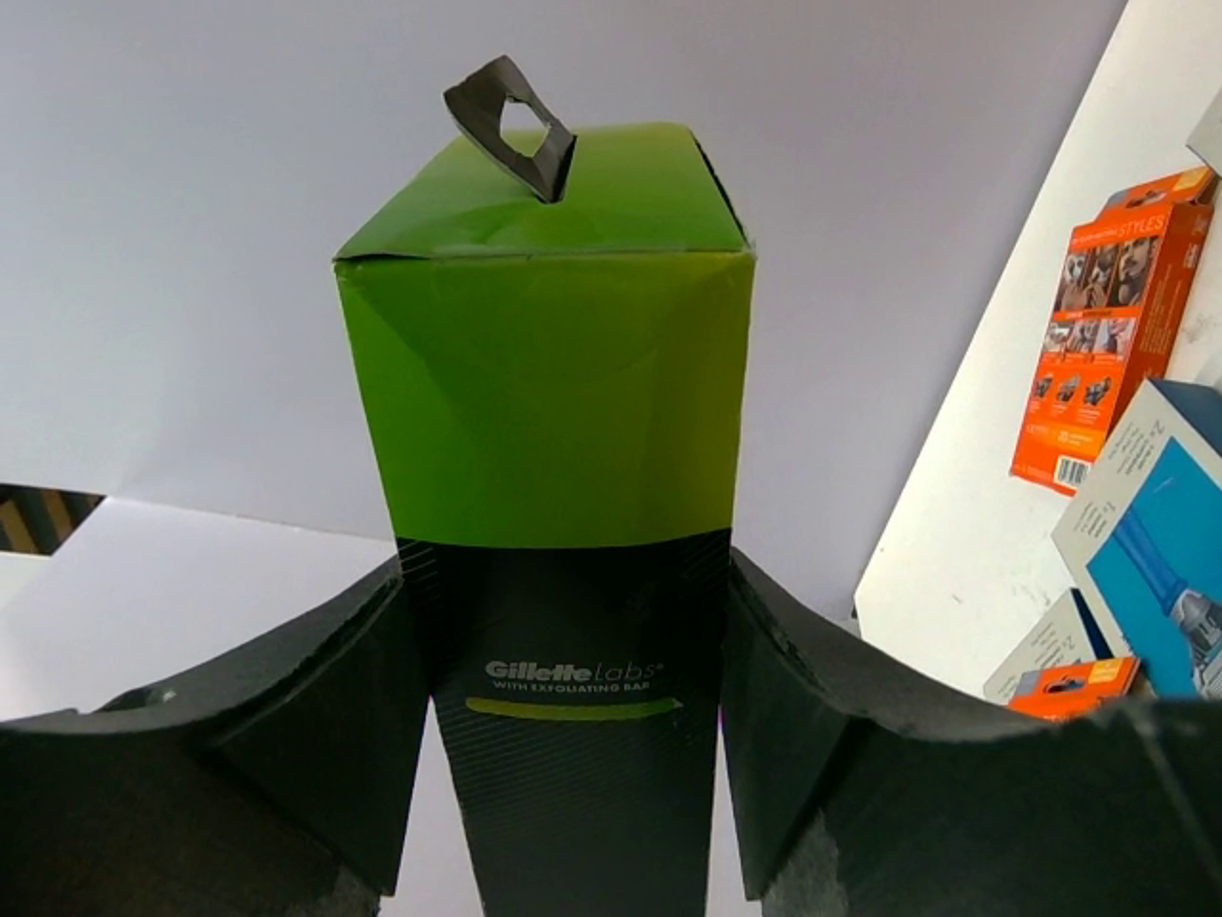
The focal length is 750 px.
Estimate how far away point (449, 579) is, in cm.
11.7
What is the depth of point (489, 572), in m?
0.115
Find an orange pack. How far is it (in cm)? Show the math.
Location: (1131, 262)
Opposite edges: (1064, 492), (1154, 182)
Apparent size = sqrt((1154 - 1064)^2 + (492 - 182)^2) = 323 px
Actual size: about 19.7 cm
Distance from the camera = focal length * actual size / apparent size = 750 * 19.7 / 323 = 45.7 cm
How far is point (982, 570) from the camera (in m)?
0.598
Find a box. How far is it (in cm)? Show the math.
Location: (1138, 533)
Opposite edges: (1137, 392), (1137, 656)
Apparent size = 656 - 392 = 264 px
Actual size: about 13.7 cm
Distance from the camera = focal length * actual size / apparent size = 750 * 13.7 / 264 = 38.9 cm
